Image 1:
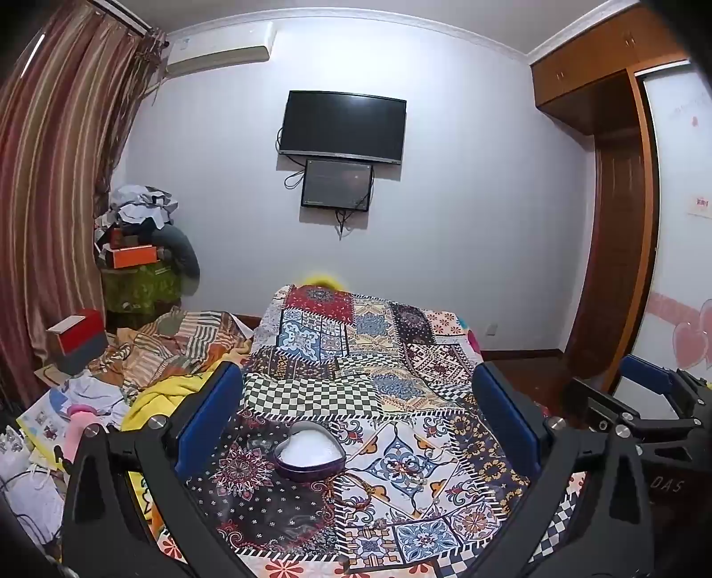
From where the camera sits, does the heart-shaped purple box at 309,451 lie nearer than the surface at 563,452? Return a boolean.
false

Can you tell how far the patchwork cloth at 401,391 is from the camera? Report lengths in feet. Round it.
2 ft

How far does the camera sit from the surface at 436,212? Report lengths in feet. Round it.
5 ft

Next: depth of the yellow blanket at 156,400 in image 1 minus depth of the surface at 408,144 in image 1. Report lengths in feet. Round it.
-4 ft

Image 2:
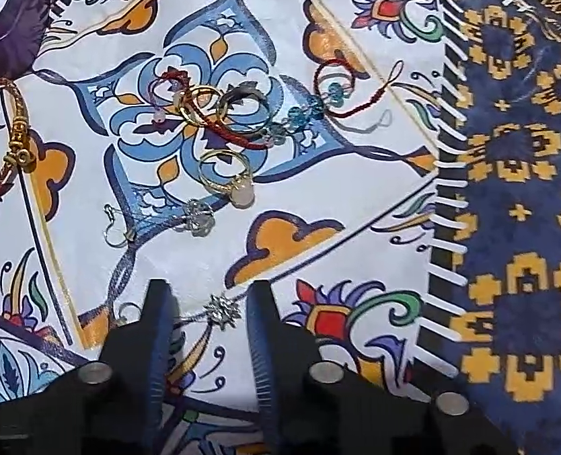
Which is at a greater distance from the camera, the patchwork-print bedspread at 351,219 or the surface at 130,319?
the patchwork-print bedspread at 351,219

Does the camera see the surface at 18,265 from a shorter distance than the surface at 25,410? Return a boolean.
false

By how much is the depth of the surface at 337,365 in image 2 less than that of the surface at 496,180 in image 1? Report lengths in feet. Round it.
5 ft

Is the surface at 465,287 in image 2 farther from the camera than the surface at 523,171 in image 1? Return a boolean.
false

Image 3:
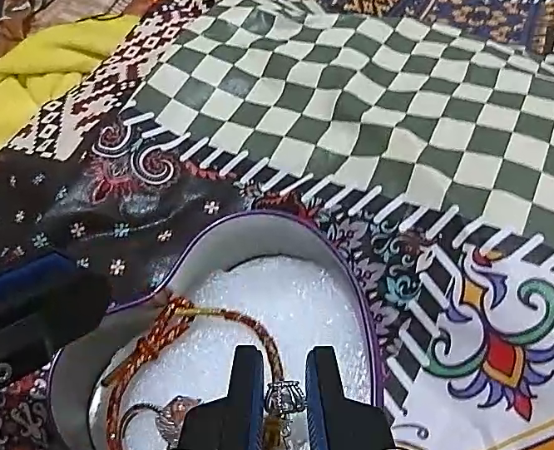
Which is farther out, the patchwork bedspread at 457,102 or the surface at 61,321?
the patchwork bedspread at 457,102

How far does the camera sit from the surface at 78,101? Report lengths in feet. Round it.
1 ft

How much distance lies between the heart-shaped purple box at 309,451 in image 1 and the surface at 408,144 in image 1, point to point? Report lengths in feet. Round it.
5 ft

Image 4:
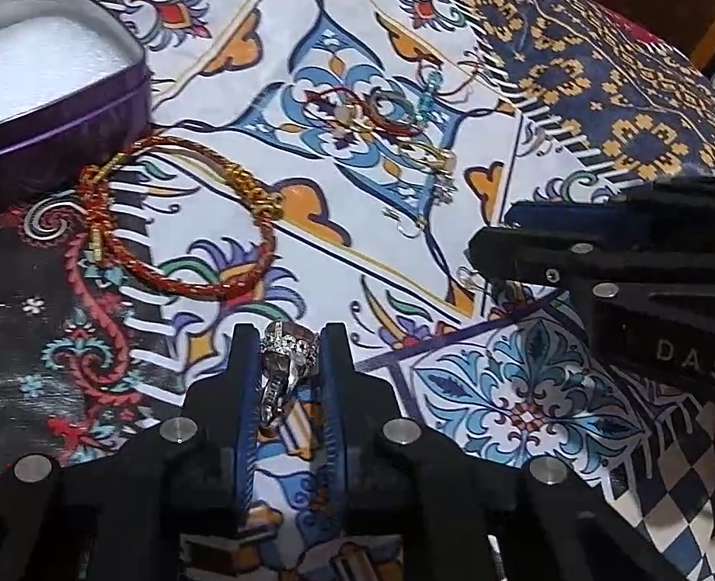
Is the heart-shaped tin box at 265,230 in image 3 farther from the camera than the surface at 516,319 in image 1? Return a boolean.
false

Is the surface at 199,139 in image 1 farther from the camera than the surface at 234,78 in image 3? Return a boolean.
true

